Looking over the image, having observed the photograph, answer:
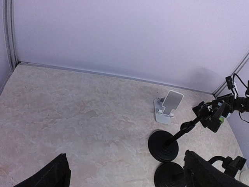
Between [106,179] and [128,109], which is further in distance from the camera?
[128,109]

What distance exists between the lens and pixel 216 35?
1.660 feet

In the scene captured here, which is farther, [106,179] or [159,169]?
[159,169]

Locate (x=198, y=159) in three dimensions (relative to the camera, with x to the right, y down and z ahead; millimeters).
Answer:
(49, 44, 75)

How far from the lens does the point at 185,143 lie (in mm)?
455

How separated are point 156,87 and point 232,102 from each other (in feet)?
1.14

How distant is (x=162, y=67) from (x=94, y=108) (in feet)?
1.21

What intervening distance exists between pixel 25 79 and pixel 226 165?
24.52 inches

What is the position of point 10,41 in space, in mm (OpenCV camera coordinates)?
(-437, -198, 371)

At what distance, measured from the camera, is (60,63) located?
522 mm

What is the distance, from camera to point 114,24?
0.44 meters

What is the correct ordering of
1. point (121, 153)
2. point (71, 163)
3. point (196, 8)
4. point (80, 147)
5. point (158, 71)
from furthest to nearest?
1. point (158, 71)
2. point (196, 8)
3. point (121, 153)
4. point (80, 147)
5. point (71, 163)

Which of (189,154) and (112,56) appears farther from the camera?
(112,56)

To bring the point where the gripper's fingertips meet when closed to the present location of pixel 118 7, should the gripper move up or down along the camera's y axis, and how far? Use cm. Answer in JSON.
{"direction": "up", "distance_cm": 33.7}

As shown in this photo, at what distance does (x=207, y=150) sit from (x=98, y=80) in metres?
0.53

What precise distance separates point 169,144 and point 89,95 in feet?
1.03

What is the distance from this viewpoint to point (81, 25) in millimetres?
424

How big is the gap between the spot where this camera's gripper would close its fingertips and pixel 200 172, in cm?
5.4

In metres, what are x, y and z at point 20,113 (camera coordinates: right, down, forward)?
(-0.313, 0.059, 0.324)

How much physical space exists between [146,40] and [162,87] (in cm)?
24.6

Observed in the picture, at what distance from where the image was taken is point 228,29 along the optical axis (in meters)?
0.48

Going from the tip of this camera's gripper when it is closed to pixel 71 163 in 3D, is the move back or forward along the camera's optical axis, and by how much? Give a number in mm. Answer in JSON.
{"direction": "forward", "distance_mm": 201}

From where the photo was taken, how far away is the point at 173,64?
0.61 metres

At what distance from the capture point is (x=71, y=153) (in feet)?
1.03

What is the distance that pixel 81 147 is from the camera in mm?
336

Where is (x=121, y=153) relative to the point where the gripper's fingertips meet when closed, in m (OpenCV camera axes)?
(-0.011, 0.116, 0.267)

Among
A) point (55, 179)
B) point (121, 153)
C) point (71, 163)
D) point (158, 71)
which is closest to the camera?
point (55, 179)
